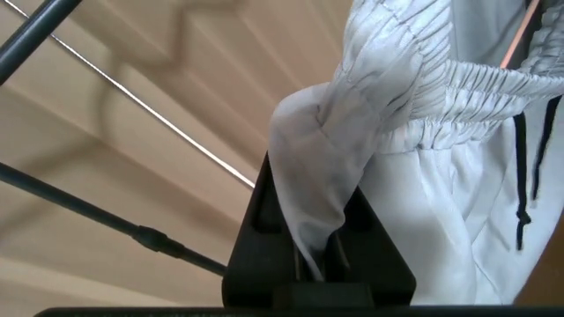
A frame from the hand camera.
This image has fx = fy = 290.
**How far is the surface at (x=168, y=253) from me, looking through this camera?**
roughly 50.4 centimetres

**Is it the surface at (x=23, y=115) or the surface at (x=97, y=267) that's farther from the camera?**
the surface at (x=97, y=267)

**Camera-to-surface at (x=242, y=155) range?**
roughly 67.8 centimetres

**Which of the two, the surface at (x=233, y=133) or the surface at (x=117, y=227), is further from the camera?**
the surface at (x=233, y=133)

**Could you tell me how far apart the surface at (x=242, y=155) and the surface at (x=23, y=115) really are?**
roughly 40.4 centimetres

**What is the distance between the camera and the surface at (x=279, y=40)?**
roughly 64.9 centimetres

